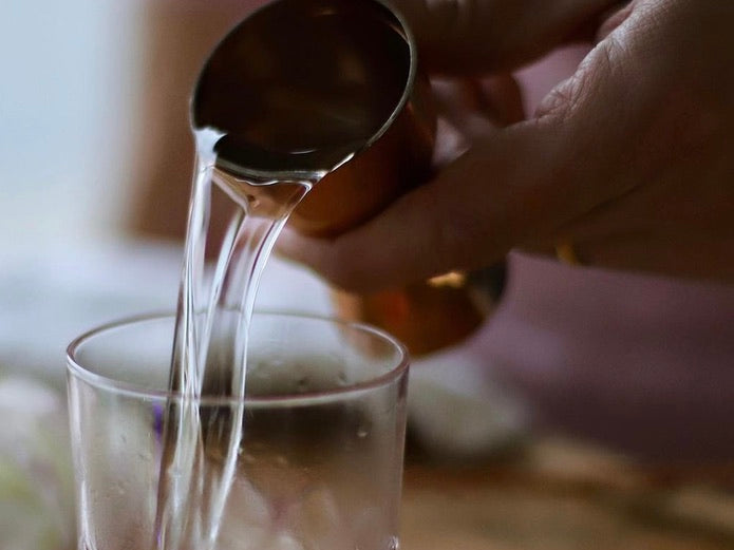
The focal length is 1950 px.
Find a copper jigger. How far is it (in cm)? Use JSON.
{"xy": [336, 139], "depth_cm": 45.0}
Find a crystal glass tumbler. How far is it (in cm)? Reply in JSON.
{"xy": [239, 545], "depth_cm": 45.4}
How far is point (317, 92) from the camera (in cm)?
45.5
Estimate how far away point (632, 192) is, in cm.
45.6
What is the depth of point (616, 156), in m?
0.438
